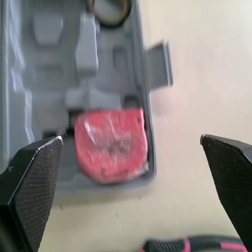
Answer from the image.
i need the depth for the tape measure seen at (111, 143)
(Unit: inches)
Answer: 6.3 inches.
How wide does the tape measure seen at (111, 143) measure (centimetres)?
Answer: 5.7 centimetres.
